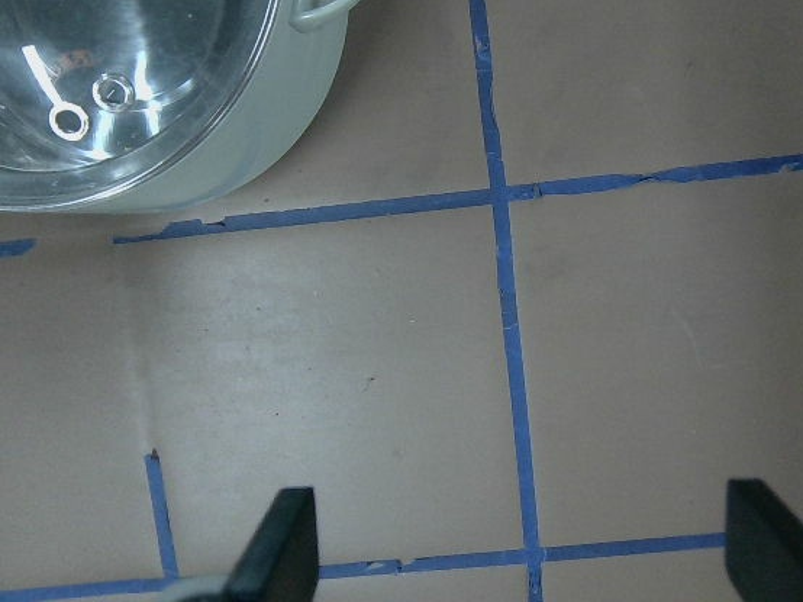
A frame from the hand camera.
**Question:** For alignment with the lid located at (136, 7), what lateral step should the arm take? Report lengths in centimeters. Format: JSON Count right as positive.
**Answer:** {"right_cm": -18.9}

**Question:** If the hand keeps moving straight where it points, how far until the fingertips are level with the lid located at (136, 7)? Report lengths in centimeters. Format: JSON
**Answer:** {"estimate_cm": 21.4}

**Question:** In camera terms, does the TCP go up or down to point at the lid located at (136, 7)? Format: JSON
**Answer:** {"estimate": "up"}

